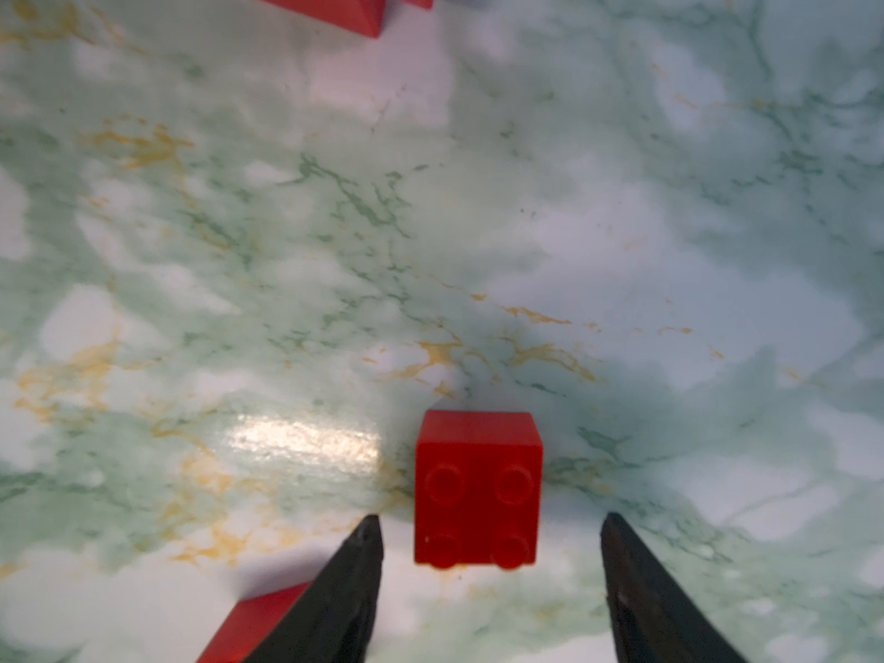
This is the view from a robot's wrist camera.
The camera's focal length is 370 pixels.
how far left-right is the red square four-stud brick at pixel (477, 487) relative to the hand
left by 0.2 cm
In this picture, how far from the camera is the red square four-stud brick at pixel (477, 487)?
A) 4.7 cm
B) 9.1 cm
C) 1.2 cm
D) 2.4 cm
B
